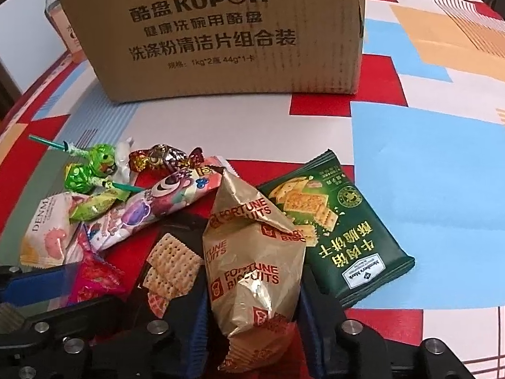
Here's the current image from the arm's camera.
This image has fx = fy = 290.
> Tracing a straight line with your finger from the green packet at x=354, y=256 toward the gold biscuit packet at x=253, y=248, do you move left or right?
Left
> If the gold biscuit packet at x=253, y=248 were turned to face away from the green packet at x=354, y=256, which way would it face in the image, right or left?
Left
